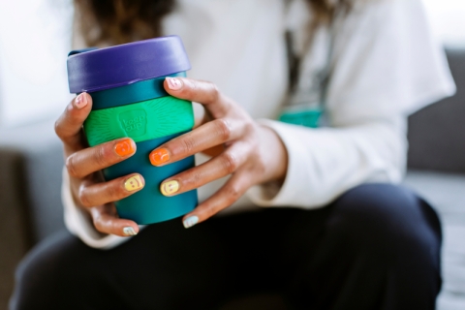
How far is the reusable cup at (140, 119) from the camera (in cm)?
45.4
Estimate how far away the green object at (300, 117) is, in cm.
79.8
